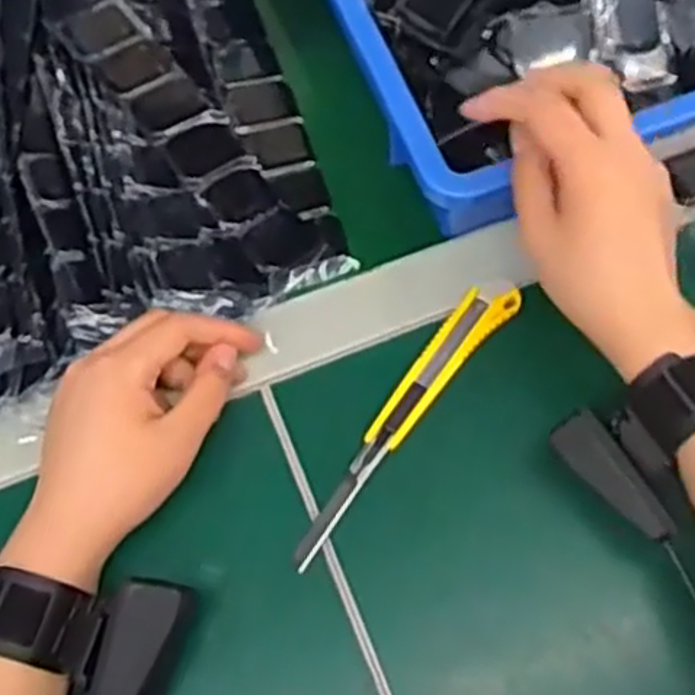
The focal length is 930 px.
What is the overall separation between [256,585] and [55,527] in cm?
16.0

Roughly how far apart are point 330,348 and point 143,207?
0.414 ft

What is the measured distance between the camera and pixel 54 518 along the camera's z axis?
42.5cm

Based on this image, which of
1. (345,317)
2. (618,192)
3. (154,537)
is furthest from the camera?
(345,317)

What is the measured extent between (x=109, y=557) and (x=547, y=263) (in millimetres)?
242

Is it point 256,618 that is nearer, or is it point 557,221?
point 557,221

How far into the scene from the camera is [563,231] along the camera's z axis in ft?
1.358

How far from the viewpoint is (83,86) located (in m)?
0.536

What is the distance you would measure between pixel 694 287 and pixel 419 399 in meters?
0.167

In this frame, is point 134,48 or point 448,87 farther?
point 134,48

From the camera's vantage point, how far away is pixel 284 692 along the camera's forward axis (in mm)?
531

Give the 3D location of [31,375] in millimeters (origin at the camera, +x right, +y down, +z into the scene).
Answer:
(-158, 14, 477)

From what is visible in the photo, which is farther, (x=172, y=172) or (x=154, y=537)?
(x=172, y=172)

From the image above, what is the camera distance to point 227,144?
0.541m

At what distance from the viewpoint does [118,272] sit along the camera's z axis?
1.630ft

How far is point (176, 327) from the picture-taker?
1.487 ft

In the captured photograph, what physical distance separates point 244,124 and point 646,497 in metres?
0.312

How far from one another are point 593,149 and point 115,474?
0.259 meters

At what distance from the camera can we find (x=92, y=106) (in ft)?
1.742

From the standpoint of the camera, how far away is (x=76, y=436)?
42.9 cm

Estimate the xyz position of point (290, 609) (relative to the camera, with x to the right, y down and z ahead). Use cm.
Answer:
(-3.3, 15.4, 54.8)

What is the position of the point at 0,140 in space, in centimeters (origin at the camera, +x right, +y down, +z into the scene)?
(-18.7, -11.2, 51.5)

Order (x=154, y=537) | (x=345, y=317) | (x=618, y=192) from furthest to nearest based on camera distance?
1. (x=345, y=317)
2. (x=154, y=537)
3. (x=618, y=192)
